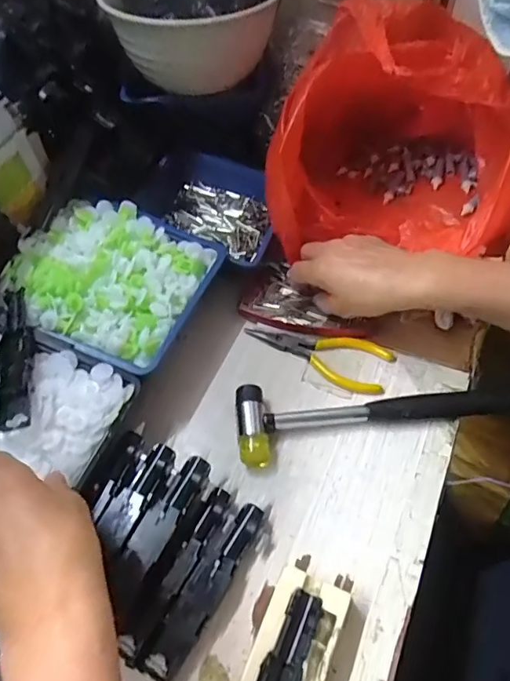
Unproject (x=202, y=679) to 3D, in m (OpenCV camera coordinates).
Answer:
(-0.033, 0.210, 0.313)

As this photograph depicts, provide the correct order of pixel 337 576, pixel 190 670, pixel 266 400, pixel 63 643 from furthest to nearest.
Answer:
pixel 266 400 > pixel 337 576 > pixel 190 670 > pixel 63 643

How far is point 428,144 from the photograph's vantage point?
56.7cm

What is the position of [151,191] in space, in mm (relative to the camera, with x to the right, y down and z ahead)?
(-103, -149, 503)

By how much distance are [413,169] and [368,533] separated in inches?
15.31

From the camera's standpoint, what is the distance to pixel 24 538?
0.757 ft

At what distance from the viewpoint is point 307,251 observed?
448mm

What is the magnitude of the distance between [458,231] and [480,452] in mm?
413

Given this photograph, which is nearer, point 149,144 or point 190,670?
point 190,670

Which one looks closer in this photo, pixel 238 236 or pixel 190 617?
pixel 190 617

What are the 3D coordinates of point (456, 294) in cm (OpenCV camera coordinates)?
(14.4, -3.3, 36.6)

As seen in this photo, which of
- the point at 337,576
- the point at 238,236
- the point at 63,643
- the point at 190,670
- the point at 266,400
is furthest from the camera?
the point at 238,236

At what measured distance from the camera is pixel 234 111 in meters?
0.536

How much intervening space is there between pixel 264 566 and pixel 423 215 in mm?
369

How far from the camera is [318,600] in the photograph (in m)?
0.318

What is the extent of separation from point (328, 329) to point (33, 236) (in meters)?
0.267

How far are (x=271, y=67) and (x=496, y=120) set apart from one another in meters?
0.214

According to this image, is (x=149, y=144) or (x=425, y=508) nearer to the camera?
(x=425, y=508)

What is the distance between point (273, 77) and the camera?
19.69 inches

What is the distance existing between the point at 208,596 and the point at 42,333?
0.228 m

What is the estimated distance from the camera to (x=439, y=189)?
53.9 centimetres

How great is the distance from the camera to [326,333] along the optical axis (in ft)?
1.464

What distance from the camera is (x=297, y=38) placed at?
49.8 centimetres
